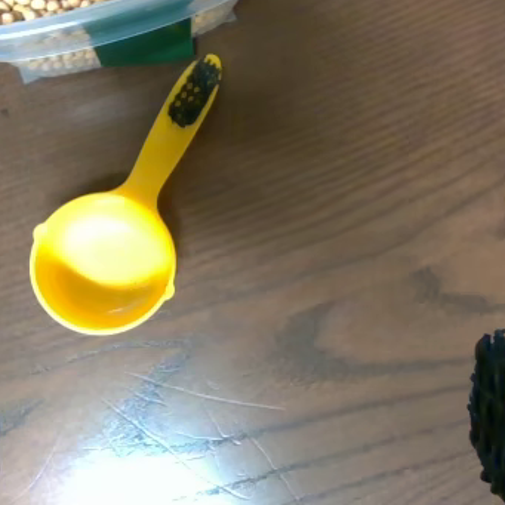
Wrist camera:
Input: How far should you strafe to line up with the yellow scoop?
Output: left: 5.4cm
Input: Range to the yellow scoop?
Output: 22.8cm
